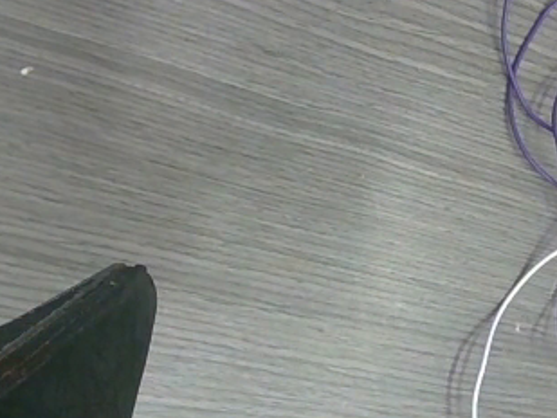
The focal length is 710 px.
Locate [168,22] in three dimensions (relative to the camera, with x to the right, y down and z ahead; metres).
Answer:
(-0.035, -0.061, 0.236)

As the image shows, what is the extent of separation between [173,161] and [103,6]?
53 millimetres

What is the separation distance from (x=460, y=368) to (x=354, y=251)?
0.067 metres

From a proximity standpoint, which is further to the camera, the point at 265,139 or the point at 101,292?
the point at 265,139

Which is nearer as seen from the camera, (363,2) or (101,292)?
(101,292)

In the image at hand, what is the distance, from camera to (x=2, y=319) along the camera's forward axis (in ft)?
0.777

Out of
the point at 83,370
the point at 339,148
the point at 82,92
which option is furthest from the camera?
the point at 339,148

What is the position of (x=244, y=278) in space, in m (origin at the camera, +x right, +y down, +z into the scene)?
(-0.011, 0.024, 0.252)

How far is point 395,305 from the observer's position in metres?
0.266

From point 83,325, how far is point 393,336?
6.66 inches

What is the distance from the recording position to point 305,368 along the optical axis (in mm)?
261

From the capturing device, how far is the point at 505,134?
26.7 cm

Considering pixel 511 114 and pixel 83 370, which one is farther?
pixel 511 114

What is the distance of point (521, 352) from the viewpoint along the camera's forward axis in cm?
28.1

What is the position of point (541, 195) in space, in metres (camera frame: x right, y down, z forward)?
(0.106, -0.005, 0.274)

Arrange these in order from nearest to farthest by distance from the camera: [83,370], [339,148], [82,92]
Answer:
[83,370] < [82,92] < [339,148]

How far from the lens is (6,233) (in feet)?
0.768

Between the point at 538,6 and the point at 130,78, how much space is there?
0.155m

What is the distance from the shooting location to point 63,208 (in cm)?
23.7

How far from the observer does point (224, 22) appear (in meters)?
0.240

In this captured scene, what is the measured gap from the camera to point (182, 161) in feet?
0.796

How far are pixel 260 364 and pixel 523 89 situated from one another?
0.475 ft
